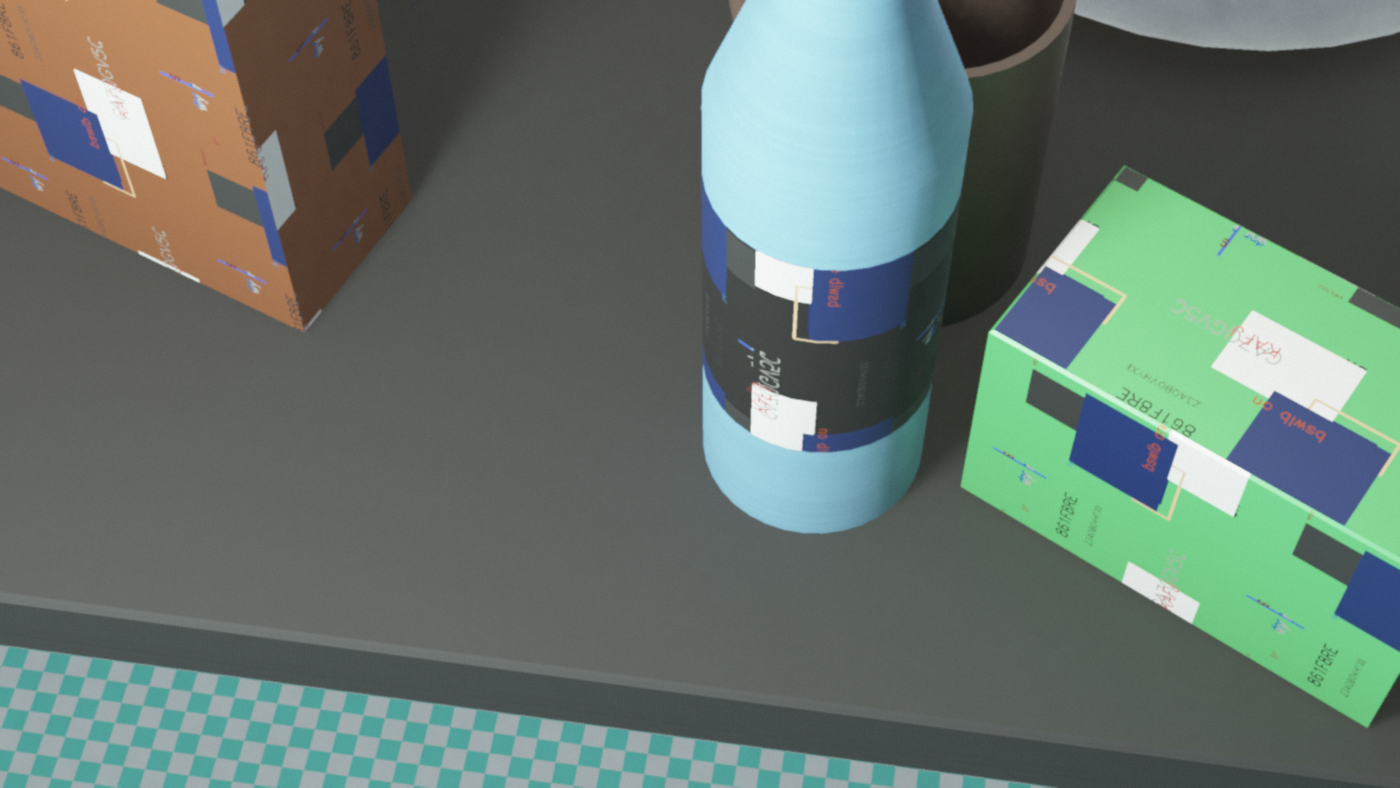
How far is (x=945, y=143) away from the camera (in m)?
0.465

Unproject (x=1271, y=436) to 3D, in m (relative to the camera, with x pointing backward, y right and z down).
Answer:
(-0.506, 0.134, 0.010)

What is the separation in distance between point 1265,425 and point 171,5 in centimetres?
27.7

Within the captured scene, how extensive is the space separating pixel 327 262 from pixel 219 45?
0.102 metres

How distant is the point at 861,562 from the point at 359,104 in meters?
0.183

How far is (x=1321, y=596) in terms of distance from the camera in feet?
1.692

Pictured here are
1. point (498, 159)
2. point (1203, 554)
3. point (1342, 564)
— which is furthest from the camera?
point (498, 159)

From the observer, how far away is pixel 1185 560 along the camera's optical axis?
541 mm

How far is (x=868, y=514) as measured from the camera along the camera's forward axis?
0.575 metres

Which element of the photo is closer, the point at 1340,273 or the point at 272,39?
the point at 272,39

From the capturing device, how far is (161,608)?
564mm

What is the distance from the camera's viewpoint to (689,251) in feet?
2.065

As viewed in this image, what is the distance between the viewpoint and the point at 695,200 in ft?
2.100

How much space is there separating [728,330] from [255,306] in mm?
165

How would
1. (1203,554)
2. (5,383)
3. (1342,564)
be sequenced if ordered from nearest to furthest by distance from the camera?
(1342,564) → (1203,554) → (5,383)

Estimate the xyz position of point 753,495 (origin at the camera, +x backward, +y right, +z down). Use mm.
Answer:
(-570, 14, 27)

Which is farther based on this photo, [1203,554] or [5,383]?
[5,383]

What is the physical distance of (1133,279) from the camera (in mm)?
532

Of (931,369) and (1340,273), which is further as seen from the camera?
(1340,273)

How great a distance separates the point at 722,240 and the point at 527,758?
3.657 feet

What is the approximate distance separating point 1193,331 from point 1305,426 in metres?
0.036

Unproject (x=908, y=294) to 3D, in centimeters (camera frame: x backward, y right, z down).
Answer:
(-49.7, 4.8, -2.3)

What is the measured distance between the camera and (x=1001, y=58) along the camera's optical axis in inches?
23.78
